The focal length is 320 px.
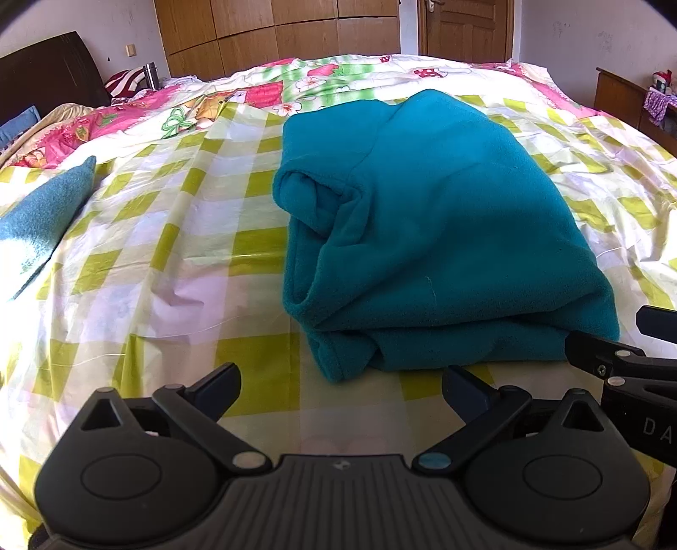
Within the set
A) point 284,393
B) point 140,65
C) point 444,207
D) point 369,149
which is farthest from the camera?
point 140,65

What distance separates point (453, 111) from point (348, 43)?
2062mm

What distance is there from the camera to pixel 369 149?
0.789 ft

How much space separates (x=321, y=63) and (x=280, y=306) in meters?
0.970

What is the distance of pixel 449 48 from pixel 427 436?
3076 millimetres

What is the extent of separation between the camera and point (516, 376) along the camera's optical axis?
0.542 ft

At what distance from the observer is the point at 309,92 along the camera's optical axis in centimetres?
52.0

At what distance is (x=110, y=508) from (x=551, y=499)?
0.083m

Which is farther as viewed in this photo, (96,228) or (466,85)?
(466,85)

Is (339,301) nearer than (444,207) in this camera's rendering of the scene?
Yes

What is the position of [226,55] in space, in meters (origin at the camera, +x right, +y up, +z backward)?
(-0.813, 1.688, -1.640)

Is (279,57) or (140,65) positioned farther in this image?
(279,57)

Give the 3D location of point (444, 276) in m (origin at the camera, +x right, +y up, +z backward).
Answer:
(0.055, 0.010, -0.164)

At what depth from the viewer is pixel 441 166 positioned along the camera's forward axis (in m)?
0.224

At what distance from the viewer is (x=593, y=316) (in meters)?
0.151

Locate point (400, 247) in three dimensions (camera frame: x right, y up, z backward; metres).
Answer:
(0.031, 0.025, -0.166)

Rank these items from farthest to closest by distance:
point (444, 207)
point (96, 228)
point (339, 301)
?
point (96, 228)
point (444, 207)
point (339, 301)

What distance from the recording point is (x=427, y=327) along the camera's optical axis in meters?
0.161

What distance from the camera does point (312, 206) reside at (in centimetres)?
19.5

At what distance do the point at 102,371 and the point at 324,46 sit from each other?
2307mm

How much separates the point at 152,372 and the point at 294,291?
0.115 m

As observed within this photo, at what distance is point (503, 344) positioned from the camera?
16.0 centimetres

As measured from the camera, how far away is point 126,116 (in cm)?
71.5
